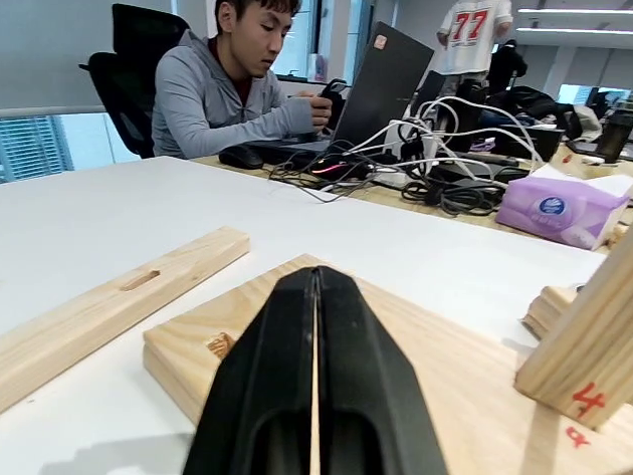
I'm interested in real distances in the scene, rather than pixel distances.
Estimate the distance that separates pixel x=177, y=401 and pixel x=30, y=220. approx. 33.8 cm
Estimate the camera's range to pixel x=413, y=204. approx. 50.2 cm
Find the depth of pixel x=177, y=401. approx. 15.2 cm
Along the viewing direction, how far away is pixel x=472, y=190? approx. 51.4 cm
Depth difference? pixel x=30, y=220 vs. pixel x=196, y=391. approx. 21.2 cm
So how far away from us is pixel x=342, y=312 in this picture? approx. 7.0 cm
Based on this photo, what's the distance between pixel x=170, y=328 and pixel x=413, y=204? approx. 42.3 cm
